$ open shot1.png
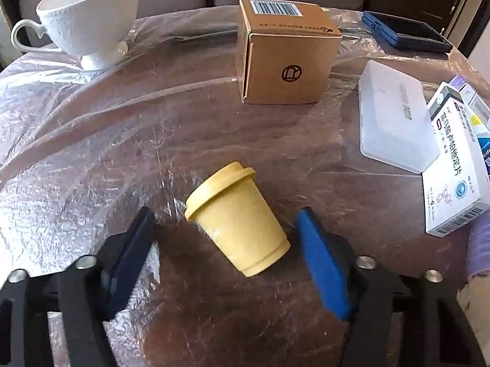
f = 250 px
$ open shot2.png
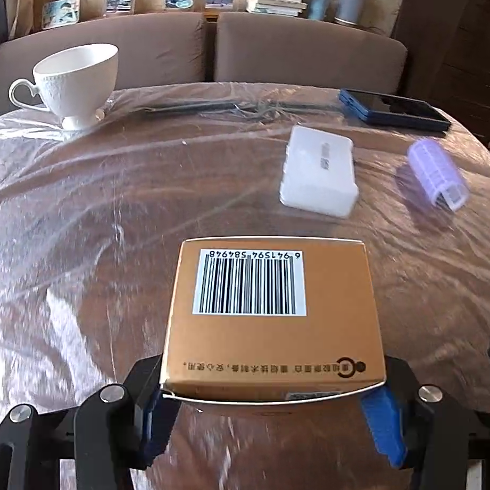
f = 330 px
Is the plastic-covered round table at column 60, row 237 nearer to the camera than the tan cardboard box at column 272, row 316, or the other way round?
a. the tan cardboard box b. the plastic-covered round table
a
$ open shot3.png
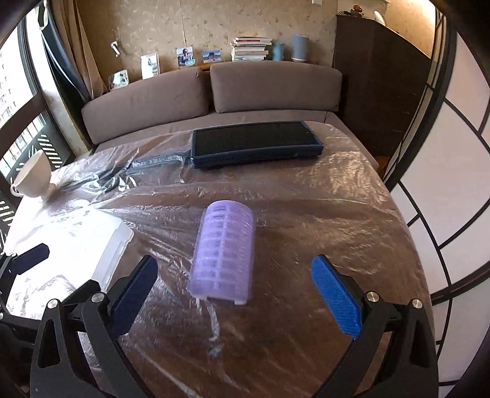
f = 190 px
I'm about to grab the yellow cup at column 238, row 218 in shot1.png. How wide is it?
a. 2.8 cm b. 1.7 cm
a
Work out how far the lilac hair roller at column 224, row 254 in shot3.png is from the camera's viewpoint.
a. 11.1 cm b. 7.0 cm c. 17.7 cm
a
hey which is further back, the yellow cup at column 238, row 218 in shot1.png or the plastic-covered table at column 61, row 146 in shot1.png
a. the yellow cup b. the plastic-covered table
b
